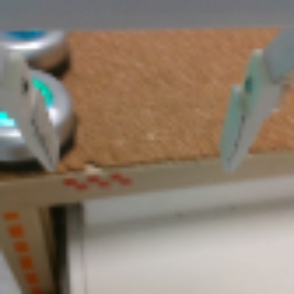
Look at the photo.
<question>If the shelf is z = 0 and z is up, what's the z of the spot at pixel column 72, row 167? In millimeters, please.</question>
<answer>0 mm</answer>
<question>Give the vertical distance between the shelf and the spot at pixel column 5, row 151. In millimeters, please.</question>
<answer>26 mm</answer>
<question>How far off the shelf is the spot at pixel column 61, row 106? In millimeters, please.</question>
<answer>34 mm</answer>
